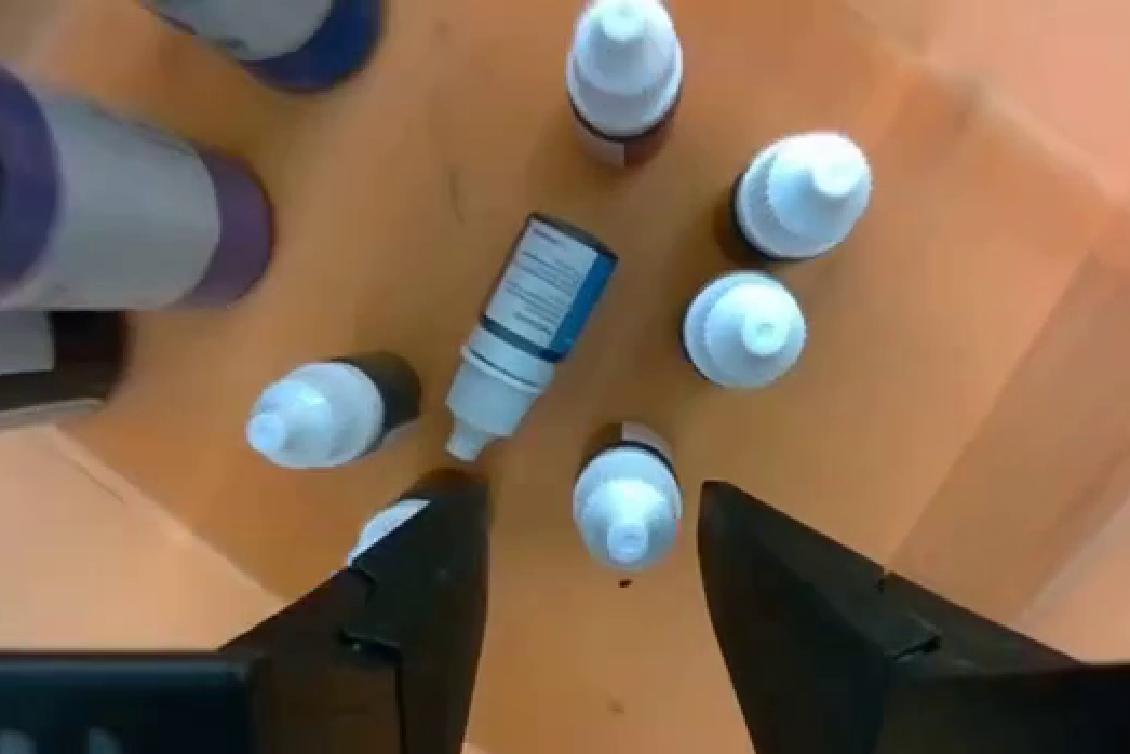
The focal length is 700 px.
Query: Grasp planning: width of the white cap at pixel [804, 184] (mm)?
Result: 17 mm.
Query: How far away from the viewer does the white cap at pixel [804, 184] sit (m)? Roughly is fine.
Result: 0.09 m.
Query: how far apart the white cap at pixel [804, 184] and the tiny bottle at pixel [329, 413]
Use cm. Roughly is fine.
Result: 8 cm.
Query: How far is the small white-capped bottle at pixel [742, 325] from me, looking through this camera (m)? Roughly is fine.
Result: 0.09 m.
